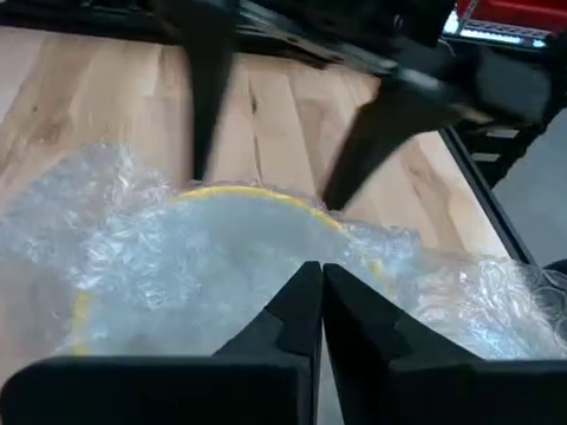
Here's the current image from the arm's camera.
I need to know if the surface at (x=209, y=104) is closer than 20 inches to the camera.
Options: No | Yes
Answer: Yes
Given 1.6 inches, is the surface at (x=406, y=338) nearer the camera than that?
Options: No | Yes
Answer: No
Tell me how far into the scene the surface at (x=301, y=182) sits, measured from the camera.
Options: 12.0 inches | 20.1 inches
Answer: 12.0 inches
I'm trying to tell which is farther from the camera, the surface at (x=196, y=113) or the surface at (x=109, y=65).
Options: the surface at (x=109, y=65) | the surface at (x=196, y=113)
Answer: the surface at (x=109, y=65)
